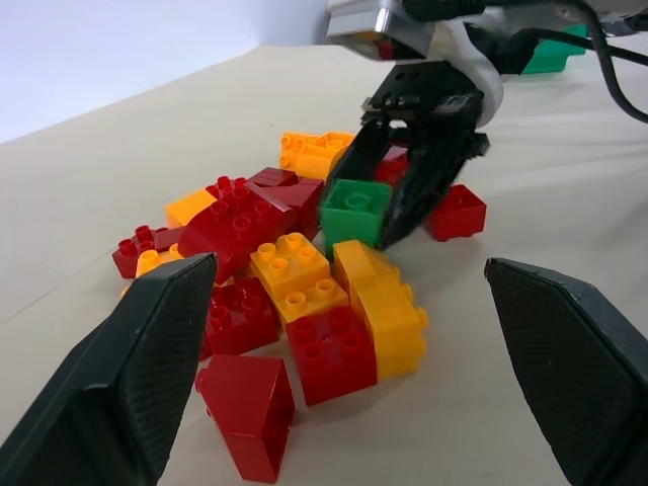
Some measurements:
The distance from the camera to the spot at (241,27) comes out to 32 in.
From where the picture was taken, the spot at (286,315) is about 7 in away.
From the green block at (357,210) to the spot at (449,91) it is 3 in.
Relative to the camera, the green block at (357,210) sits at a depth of 8 in.
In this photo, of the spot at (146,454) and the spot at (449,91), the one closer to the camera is the spot at (146,454).
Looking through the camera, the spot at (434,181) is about 8 in away.
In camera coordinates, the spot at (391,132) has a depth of 10 in.
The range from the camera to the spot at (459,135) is 8 in.
